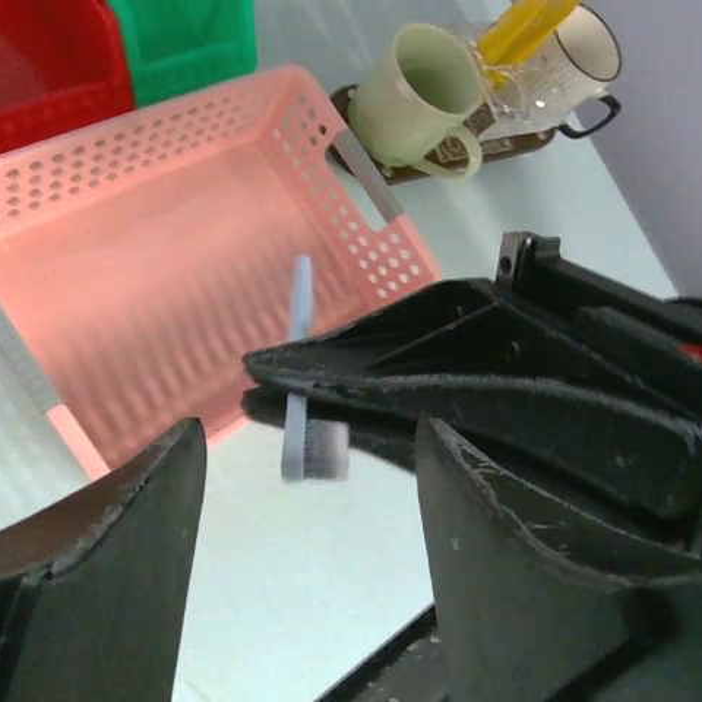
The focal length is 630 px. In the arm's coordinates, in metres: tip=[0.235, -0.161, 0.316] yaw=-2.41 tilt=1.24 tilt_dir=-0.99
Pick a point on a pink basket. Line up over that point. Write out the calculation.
Pink basket: pixel (125, 233)
Going straight down, the gripper lands at: (127, 524)
Gap right in the picture ≈ -0.023 m
Gap up in the picture ≈ 0.210 m
Picture right, in the arm's axes = (cos(yaw), sin(yaw)) = (cos(-2.41), sin(-2.41)) = (-0.744, -0.668)
Picture up, in the arm's axes = (-sin(yaw), cos(yaw)) = (0.668, -0.744)
Move = gap right × picture right + gap up × picture up = -0.023 × (-0.744, -0.668) + 0.210 × (0.668, -0.744) = (0.157, -0.141) m
Target = tip + move = (0.235, -0.161) + (0.157, -0.141) = (0.392, -0.302) m
Length of the move = √(0.157² + (-0.141)²) = 0.211 m
Lined up already (within 0.02 m)? 0.211 ≥ 0.02, so no
